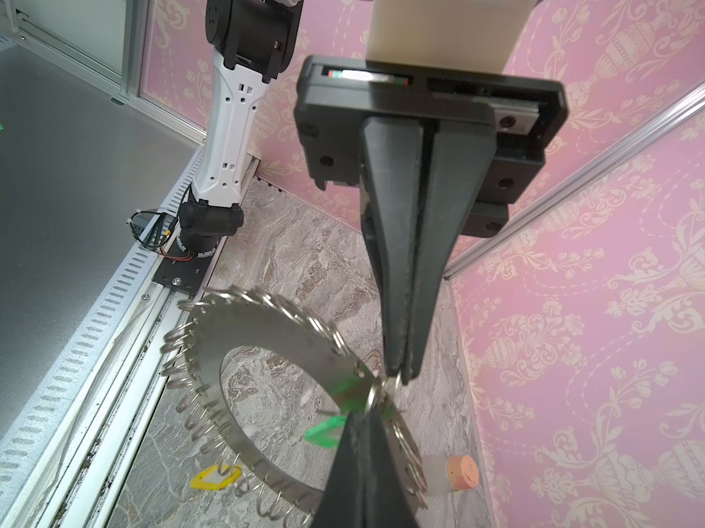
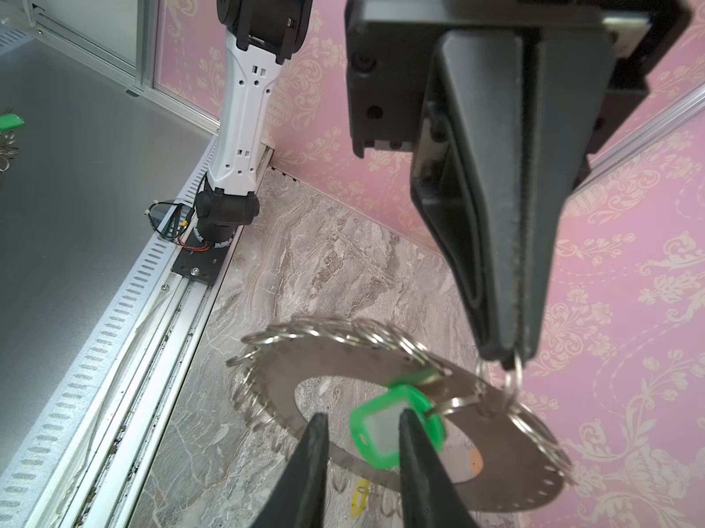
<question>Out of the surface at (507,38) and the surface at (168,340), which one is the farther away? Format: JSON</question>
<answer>{"answer": "surface at (168,340)"}</answer>
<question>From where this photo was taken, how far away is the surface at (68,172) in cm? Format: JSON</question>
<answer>{"answer_cm": 49.9}</answer>
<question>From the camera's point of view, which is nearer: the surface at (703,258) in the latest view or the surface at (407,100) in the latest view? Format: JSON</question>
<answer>{"answer": "surface at (407,100) in the latest view"}</answer>
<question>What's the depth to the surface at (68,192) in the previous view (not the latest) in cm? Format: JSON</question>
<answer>{"answer_cm": 50.4}</answer>
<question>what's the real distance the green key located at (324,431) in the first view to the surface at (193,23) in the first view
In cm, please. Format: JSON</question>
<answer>{"answer_cm": 72.7}</answer>
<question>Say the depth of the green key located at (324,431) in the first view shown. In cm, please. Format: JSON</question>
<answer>{"answer_cm": 33.5}</answer>
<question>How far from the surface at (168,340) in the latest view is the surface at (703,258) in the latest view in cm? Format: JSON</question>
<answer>{"answer_cm": 94.9}</answer>
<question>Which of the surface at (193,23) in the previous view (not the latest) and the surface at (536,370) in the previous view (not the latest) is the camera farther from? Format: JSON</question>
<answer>{"answer": "surface at (536,370) in the previous view (not the latest)"}</answer>
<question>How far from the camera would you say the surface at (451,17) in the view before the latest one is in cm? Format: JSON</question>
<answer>{"answer_cm": 9.2}</answer>
